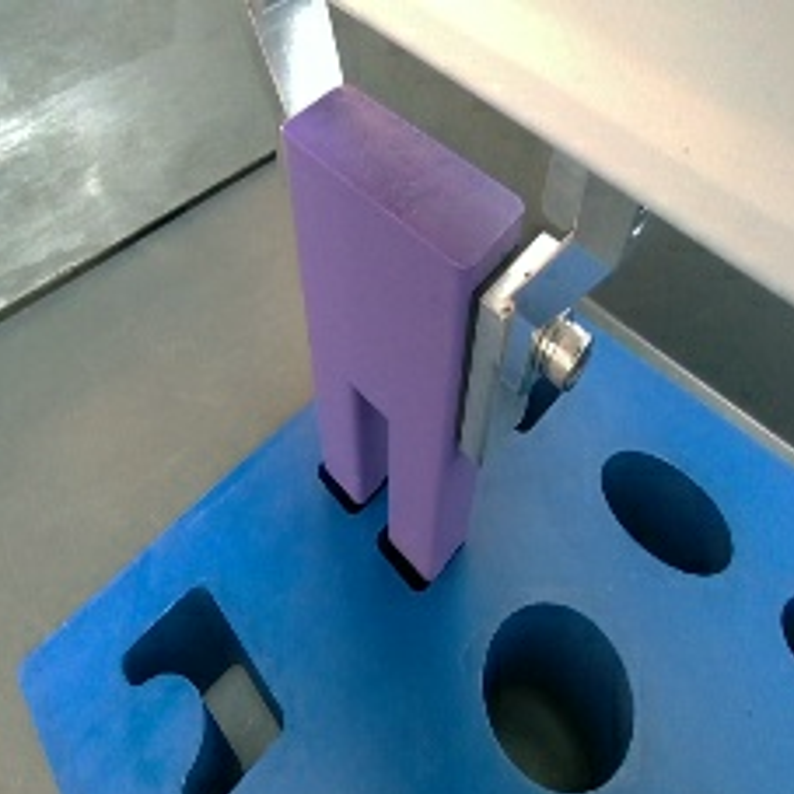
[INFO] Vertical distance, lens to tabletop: 20.9 cm
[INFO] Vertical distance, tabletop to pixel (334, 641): 4.9 cm
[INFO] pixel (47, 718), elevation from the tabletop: 4.9 cm
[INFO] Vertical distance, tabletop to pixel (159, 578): 5.0 cm
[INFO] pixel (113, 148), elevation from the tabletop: 3.6 cm
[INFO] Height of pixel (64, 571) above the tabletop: 0.0 cm
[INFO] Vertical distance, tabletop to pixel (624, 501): 2.7 cm
